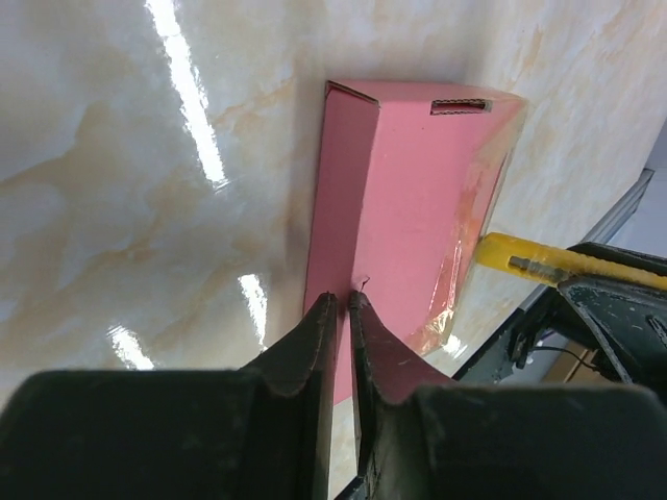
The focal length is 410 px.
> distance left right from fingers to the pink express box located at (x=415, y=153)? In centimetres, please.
right by 2.3 centimetres
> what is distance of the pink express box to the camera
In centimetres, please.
13.1 centimetres
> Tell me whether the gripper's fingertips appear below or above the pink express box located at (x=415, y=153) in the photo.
below
